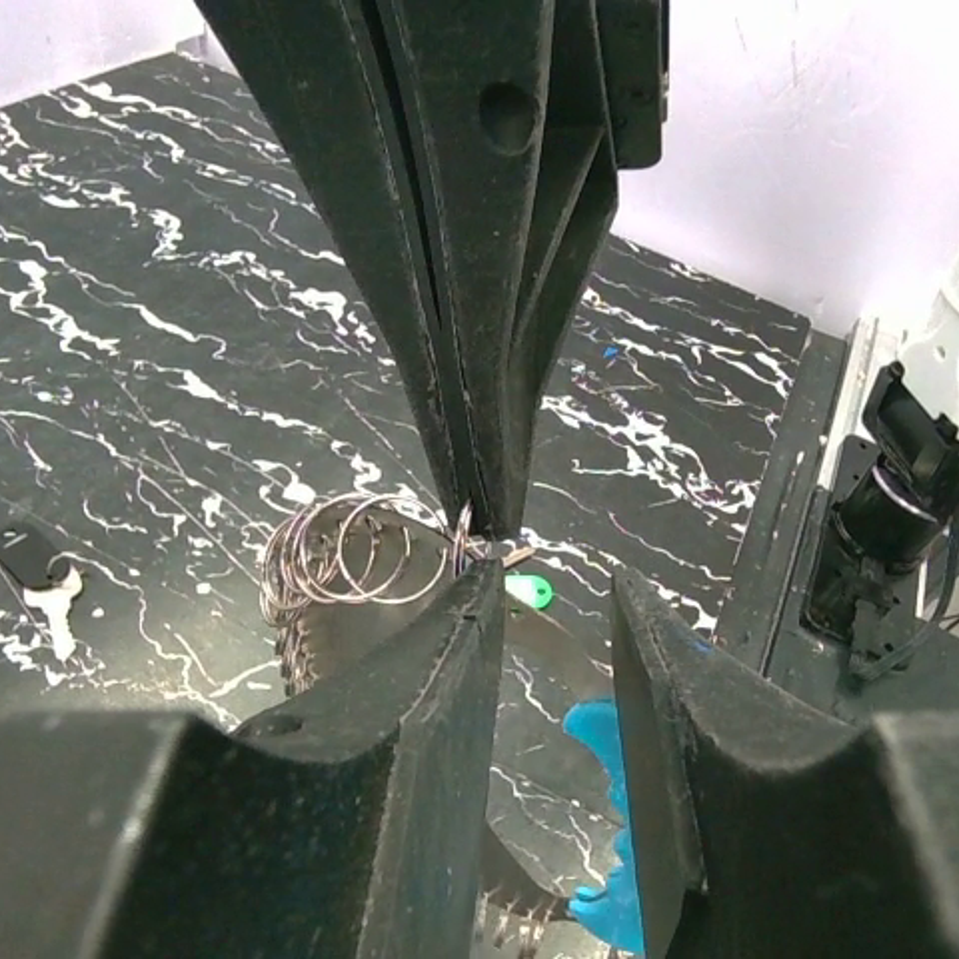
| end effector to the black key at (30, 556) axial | 14 centimeters. |
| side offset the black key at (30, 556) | Left 27 centimeters. |
